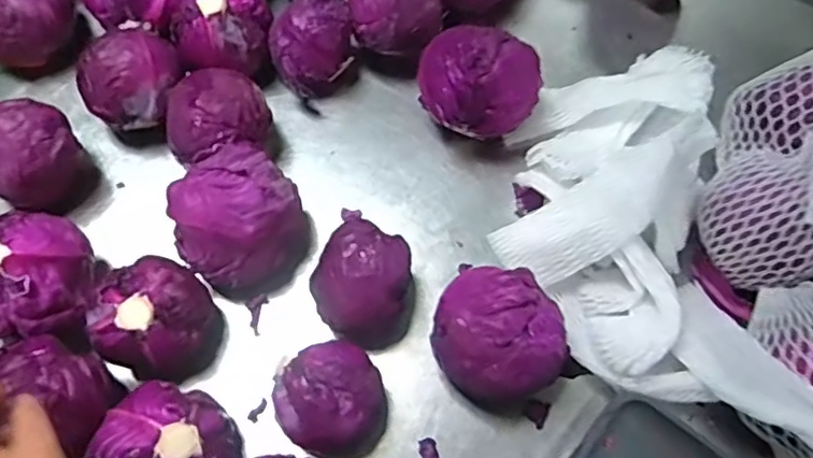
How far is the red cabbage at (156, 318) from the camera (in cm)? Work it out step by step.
Edge pixels: (87, 324), (225, 324)
True size ≈ 13.8 cm
Size in the image = 225 − 87 = 138 px
Focal length ≈ 630 px
Depth = focal length × true size ÷ size in the image = 630 × 13.8 ÷ 138 = 63.0 cm
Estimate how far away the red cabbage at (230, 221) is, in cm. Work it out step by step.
Edge pixels: (189, 166), (290, 277)
True size ≈ 15.3 cm
Size in the image = √((290 − 189)² + (277 − 166)²) = 150 px
Depth = focal length × true size ÷ size in the image = 630 × 15.3 ÷ 150 = 64.3 cm
